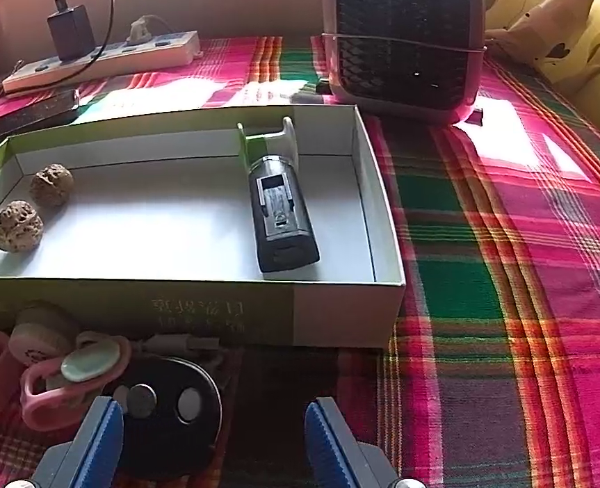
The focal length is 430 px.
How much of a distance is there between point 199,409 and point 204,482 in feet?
0.089

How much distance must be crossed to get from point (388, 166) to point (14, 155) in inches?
10.06

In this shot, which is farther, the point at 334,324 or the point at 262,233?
the point at 262,233

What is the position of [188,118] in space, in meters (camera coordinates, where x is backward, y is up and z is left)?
(-0.249, 0.078, 0.065)

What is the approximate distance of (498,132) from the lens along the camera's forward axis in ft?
1.028

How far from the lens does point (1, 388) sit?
0.418ft

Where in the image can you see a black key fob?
[167, 410]

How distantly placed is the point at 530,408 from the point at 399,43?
0.779 ft

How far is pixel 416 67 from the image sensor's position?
27.7cm

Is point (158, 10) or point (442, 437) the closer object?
point (442, 437)

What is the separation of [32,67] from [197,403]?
1.794ft

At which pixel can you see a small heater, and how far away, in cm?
(404, 35), 26.6 cm

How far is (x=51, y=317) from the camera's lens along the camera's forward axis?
0.140 metres

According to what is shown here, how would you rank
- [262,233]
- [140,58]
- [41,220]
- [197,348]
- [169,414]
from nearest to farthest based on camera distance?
[169,414], [197,348], [262,233], [41,220], [140,58]

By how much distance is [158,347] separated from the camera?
0.460 ft

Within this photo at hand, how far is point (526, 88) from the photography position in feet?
1.375

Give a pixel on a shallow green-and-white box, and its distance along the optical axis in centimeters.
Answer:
(142, 306), 14.2 centimeters

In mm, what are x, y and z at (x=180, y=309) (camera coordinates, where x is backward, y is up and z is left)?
(-142, -22, 41)

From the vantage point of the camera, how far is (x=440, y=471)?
0.407ft

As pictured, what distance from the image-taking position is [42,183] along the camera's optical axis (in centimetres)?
21.5
